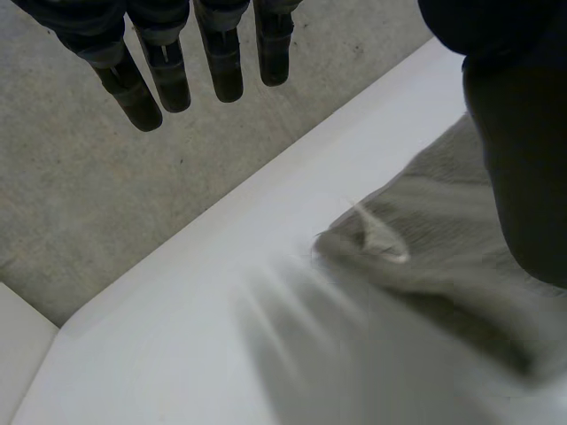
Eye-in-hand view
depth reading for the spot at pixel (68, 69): 0.550 m
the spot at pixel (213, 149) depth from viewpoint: 0.654 m
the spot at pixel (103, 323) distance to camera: 0.491 m
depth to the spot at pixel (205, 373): 0.263 m
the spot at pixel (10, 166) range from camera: 0.551 m
